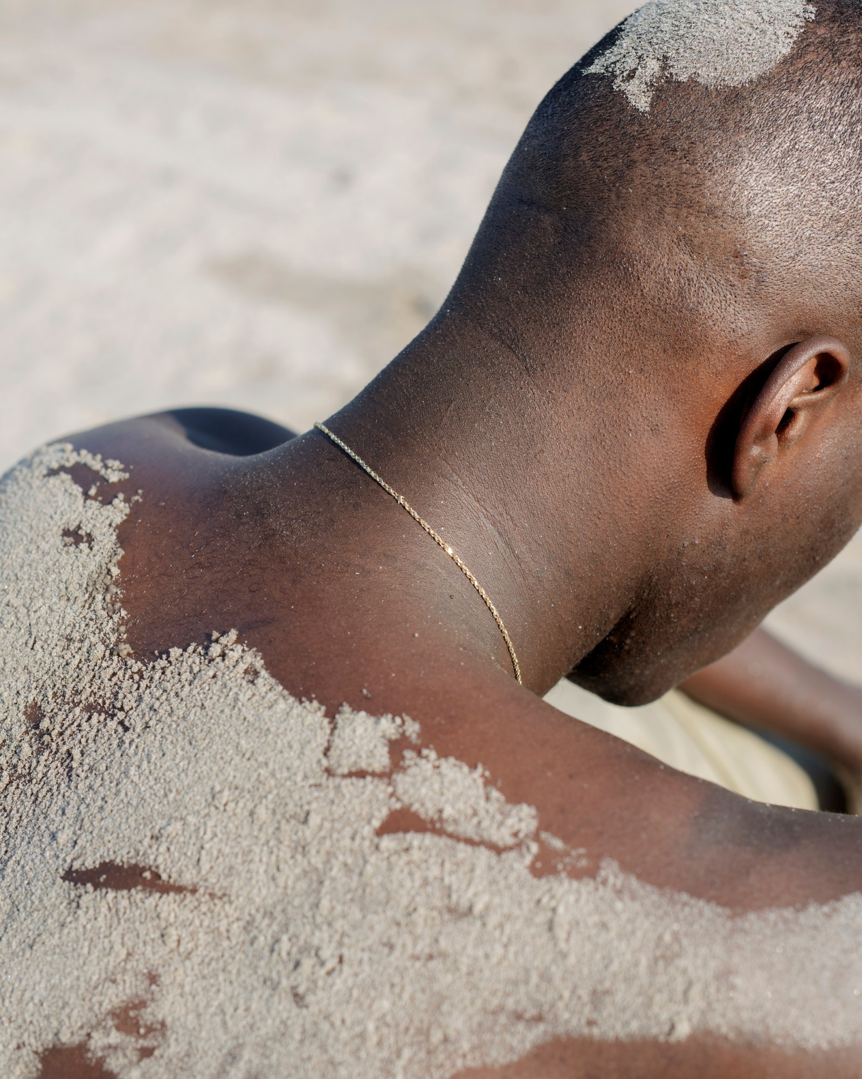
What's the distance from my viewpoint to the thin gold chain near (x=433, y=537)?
~21.7 in
